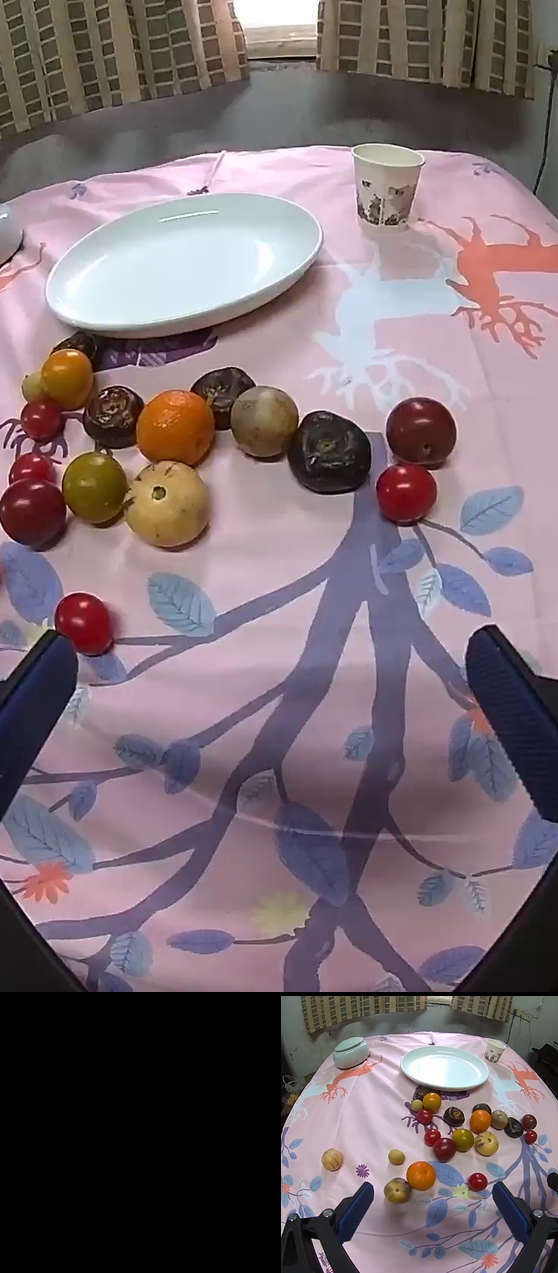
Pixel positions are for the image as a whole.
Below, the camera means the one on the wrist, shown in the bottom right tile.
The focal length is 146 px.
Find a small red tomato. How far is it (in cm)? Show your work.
Position in the image: (478, 1181)
Endpoints: (468, 1186), (486, 1177)
Size in pixels = √((486 - 468)² + (1186 - 1177)²) = 20 px
True size ≈ 3.2 cm
Distance = focal length · true size / size in pixels = 146 · 3.2 / 20 = 23.4 cm
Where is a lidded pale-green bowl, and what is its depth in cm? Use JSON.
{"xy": [351, 1052], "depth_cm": 36.0}
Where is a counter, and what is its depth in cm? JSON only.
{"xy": [376, 1123], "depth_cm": 29.1}
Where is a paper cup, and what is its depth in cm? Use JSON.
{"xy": [495, 1051], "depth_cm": 40.3}
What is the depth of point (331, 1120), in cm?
28.5
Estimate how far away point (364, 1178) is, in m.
0.229
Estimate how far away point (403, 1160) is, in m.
0.245
